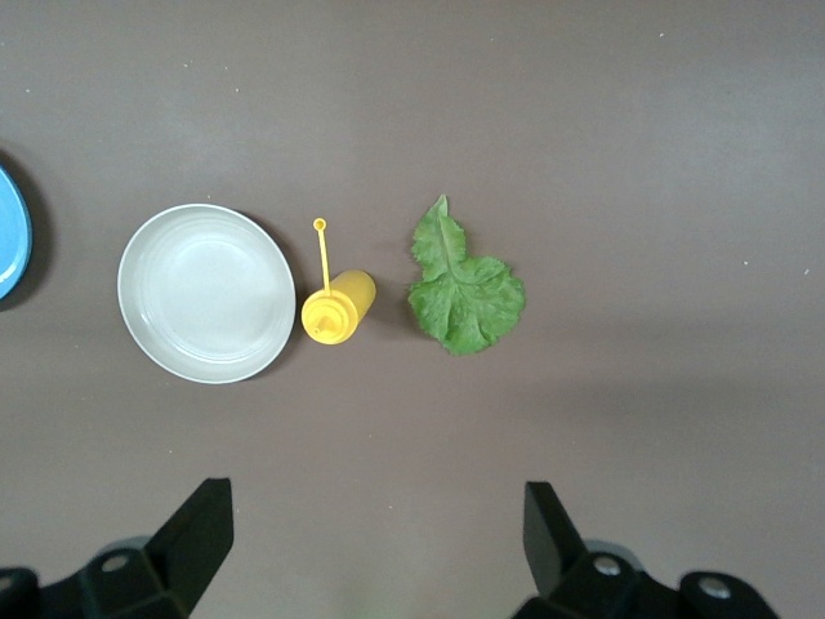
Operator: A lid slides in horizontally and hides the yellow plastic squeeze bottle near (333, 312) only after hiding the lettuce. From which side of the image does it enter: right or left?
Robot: right
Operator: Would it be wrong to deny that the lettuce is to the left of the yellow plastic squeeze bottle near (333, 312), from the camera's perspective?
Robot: no
